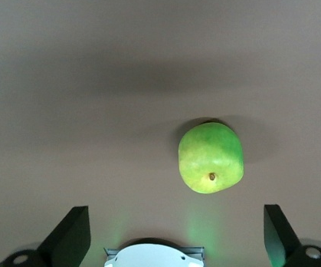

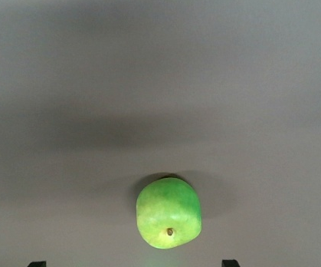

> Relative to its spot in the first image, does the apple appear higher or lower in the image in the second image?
lower
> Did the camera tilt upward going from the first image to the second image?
yes
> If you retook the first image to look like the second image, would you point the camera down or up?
up
